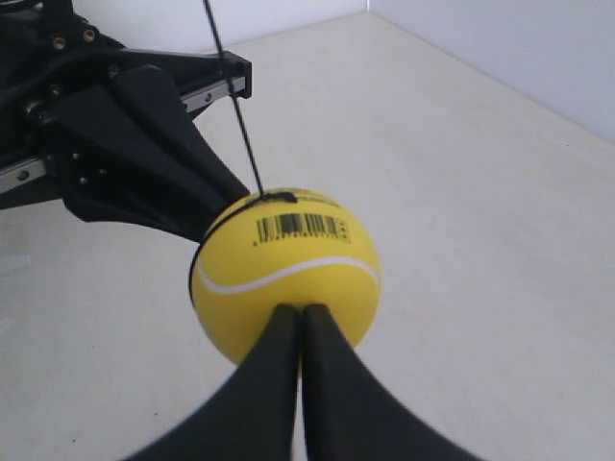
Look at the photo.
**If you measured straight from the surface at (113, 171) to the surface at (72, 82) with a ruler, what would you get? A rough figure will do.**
0.04 m

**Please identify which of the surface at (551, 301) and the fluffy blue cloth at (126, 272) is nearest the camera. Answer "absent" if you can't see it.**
absent

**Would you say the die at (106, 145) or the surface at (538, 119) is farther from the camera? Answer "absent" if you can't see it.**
absent

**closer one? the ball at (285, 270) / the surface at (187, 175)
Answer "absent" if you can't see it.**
the ball at (285, 270)

